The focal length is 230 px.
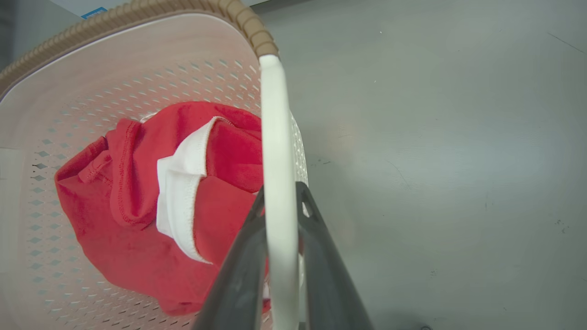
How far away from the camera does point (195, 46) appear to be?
0.156 metres

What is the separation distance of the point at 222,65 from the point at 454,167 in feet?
0.741

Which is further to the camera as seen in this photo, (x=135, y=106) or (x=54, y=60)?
(x=135, y=106)

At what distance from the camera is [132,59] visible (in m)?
0.165

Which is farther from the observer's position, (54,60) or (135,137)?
(135,137)

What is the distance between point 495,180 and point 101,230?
1.239 ft

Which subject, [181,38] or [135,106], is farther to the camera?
[135,106]

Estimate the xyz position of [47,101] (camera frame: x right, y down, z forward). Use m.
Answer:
(-0.206, -0.069, 0.180)

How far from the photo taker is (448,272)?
0.216 metres

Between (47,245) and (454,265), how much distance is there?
0.391 m

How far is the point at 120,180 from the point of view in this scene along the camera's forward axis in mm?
204

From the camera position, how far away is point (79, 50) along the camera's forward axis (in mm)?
151

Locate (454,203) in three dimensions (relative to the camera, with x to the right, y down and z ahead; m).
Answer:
(0.155, 0.019, 0.216)

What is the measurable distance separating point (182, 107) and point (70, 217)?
151mm

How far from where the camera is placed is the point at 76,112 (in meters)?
0.201

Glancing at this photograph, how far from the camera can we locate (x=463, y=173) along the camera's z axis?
21.4 cm

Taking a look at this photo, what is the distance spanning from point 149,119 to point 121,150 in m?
0.039

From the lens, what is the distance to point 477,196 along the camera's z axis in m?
0.212

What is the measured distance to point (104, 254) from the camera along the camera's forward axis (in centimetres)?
20.6

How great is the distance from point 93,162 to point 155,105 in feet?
0.277

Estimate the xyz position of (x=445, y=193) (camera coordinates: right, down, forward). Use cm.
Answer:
(14.7, 1.0, 21.8)
